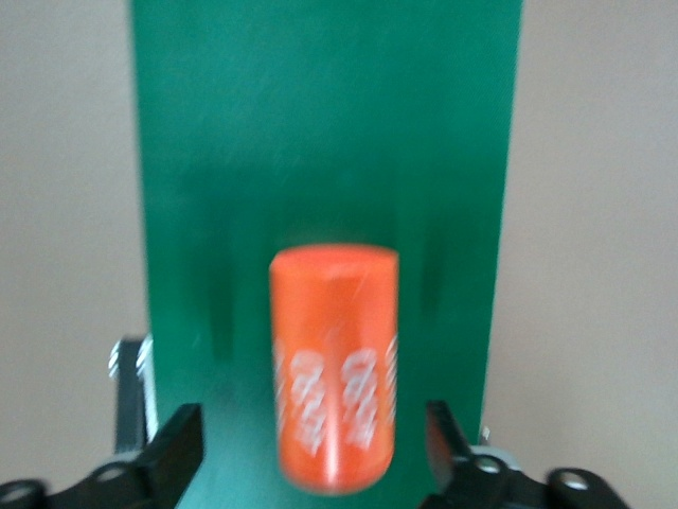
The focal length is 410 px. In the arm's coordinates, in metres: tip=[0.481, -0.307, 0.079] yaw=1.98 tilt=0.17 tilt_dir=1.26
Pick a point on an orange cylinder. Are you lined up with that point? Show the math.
Orange cylinder: pixel (333, 291)
Where the gripper would land: (316, 414)
Gap right in the picture ≈ 0.006 m
Gap up in the picture ≈ 0.059 m
Picture right, in the arm's axes = (cos(yaw), sin(yaw)) = (cos(1.98), sin(1.98)) = (-0.398, 0.917)
Picture up, in the arm's axes = (-sin(yaw), cos(yaw)) = (-0.917, -0.398)
Move = gap right · picture right + gap up · picture up = 0.006 · (-0.398, 0.917) + 0.059 · (-0.917, -0.398) = (-0.056, -0.018) m
Goal = tip + move = (0.481, -0.307) + (-0.056, -0.018) = (0.425, -0.325) m
Length of the move = √((-0.056)² + (-0.018)²) = 0.059 m
Lined up (within 0.02 m)? 0.059 ≥ 0.02, so no
